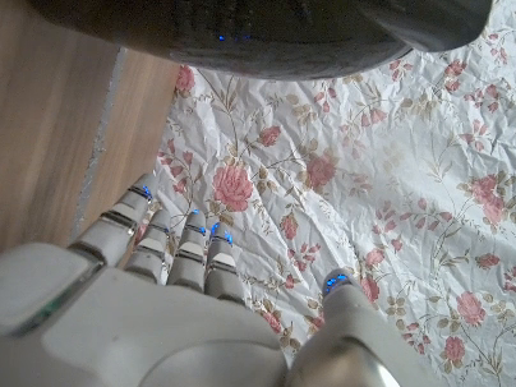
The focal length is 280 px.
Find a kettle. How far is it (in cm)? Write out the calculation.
Position in the image: (262, 17)
Opposite edges: (75, 30), (482, 30)
Apparent size = 482 - 75 = 407 px
Actual size ≈ 18.7 cm
Depth = focal length * actual size / apparent size = 280 * 18.7 / 407 = 12.9 cm
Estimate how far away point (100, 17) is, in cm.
13.7
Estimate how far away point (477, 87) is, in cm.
55.3
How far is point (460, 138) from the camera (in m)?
0.551
